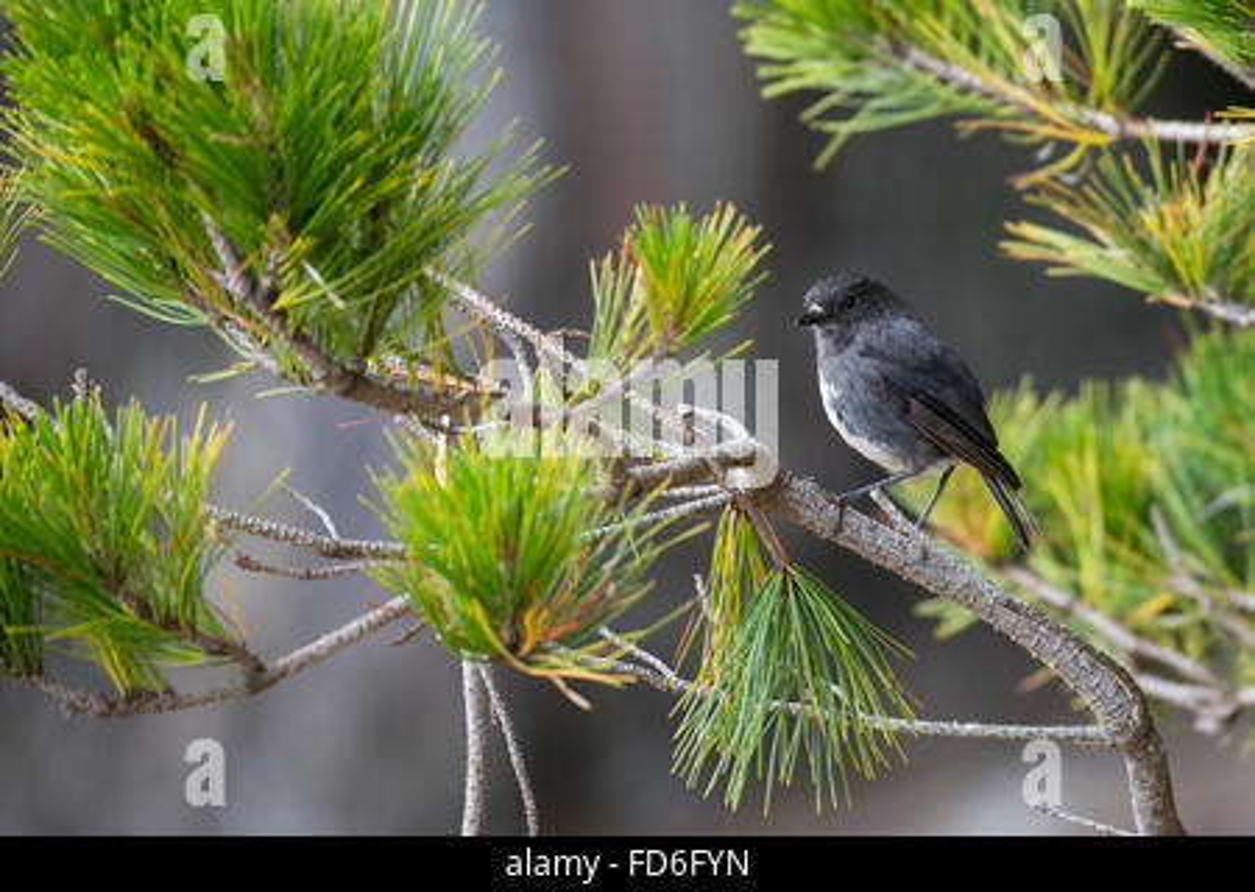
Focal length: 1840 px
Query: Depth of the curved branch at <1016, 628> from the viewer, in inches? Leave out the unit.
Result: 34.5
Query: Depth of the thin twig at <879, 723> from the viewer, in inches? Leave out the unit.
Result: 34.0
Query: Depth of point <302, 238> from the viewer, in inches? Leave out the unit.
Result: 27.2
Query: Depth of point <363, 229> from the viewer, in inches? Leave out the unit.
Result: 28.5
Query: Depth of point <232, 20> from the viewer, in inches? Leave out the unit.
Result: 26.6
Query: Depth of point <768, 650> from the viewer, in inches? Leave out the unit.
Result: 34.2
